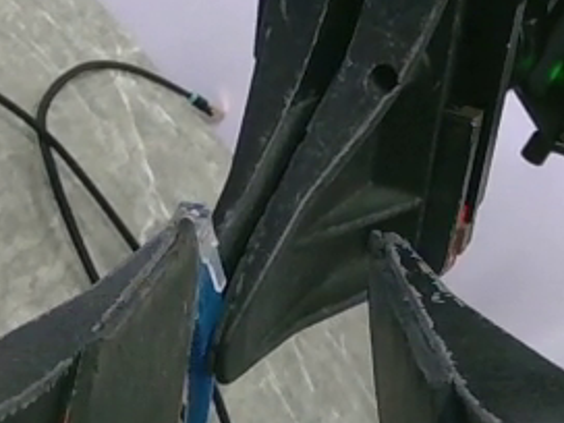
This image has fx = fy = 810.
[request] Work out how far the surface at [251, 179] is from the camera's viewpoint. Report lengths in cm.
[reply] 19.4
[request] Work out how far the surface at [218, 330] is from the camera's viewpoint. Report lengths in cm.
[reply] 17.8
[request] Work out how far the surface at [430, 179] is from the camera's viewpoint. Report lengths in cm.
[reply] 22.2
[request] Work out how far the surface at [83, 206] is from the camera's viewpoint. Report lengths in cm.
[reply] 58.3
